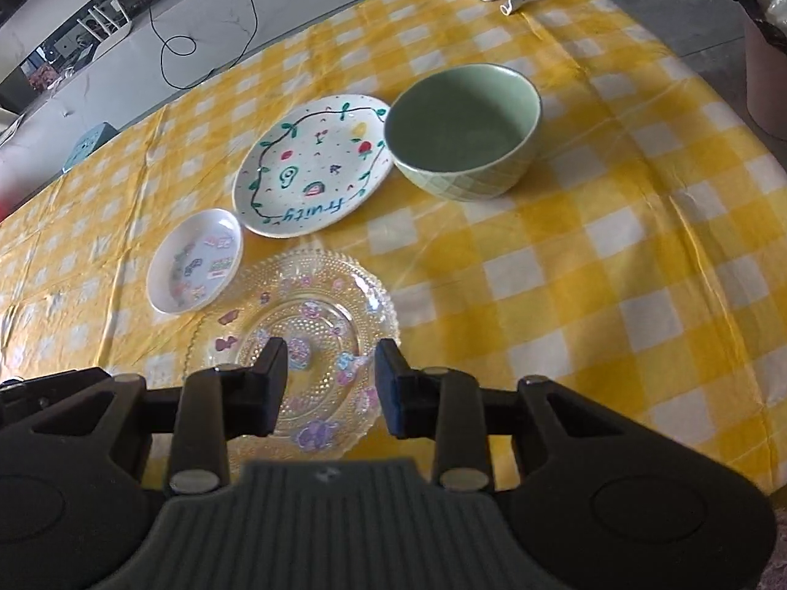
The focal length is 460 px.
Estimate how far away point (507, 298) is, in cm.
24.0
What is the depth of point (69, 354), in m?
0.394
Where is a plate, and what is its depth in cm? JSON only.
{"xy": [323, 159], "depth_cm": 36.7}
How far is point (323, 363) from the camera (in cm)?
26.7
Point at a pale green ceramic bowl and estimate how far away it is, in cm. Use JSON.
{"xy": [462, 129], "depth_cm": 29.7}
